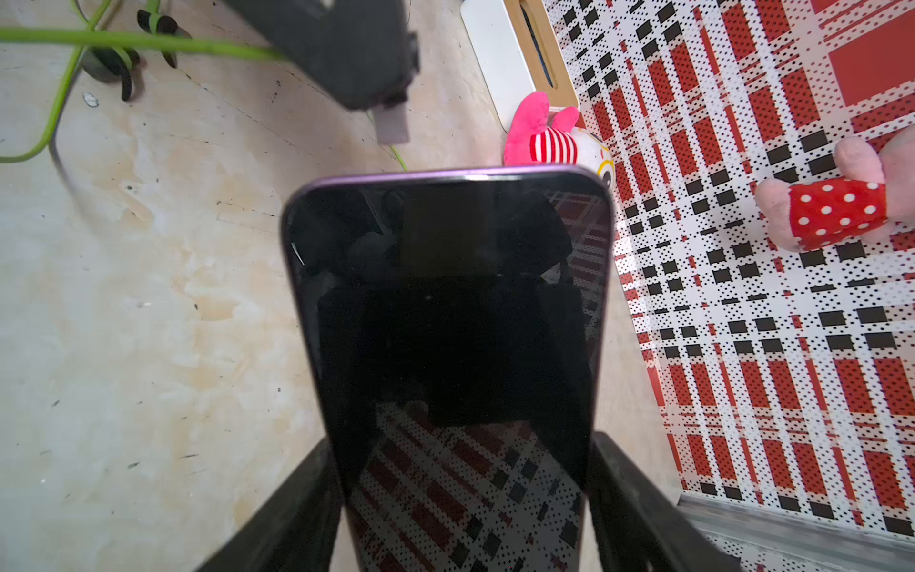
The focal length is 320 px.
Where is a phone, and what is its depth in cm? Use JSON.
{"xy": [449, 269], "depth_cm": 7.8}
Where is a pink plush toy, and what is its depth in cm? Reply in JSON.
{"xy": [538, 144], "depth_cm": 37.5}
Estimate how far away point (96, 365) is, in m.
0.16
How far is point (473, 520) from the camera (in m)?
0.09
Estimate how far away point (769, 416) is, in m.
0.49
